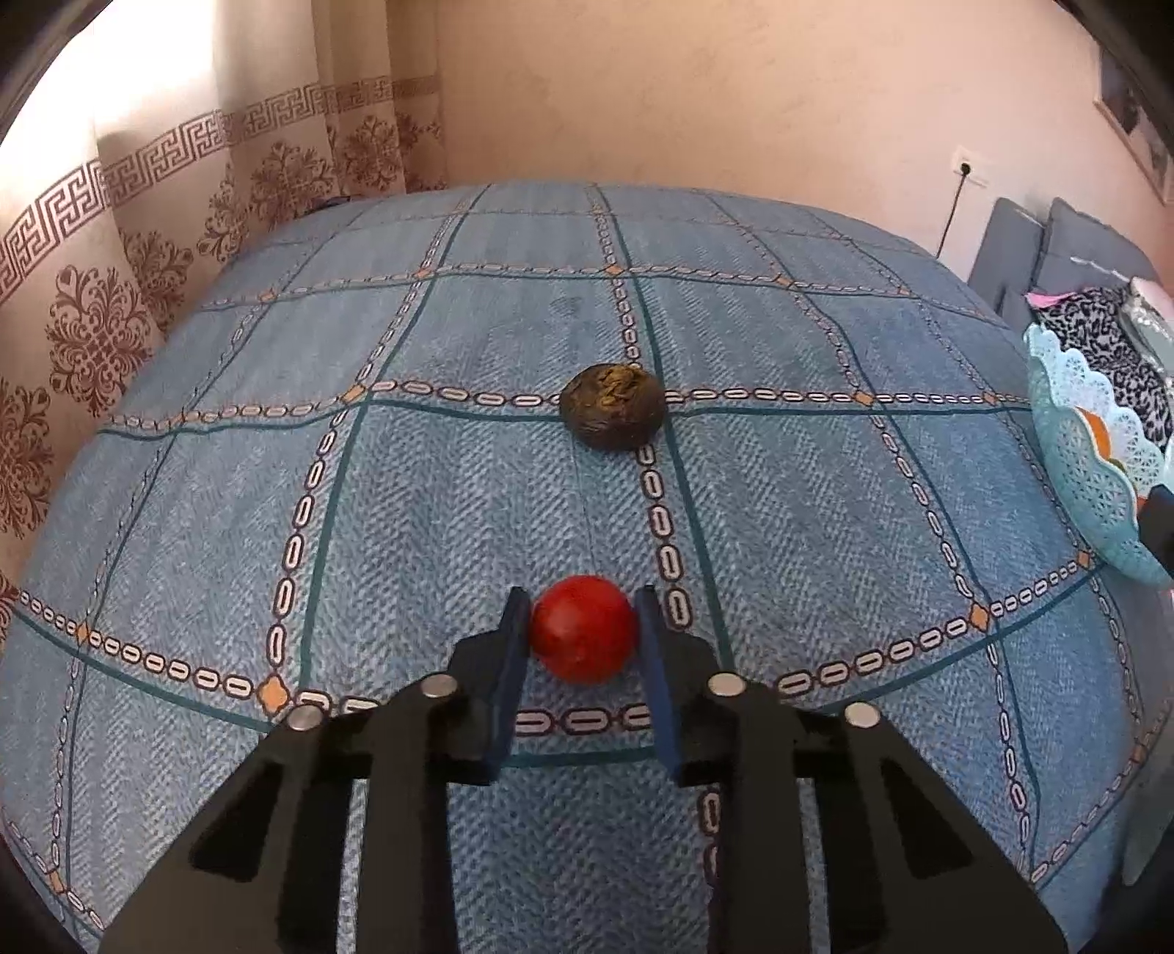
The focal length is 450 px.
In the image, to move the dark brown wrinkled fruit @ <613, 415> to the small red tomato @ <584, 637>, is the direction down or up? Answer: down
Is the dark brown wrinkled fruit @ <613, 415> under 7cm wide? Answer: Yes
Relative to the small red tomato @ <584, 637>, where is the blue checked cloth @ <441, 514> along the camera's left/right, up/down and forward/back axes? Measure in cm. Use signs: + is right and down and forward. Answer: (-4.9, -2.8, 4.2)
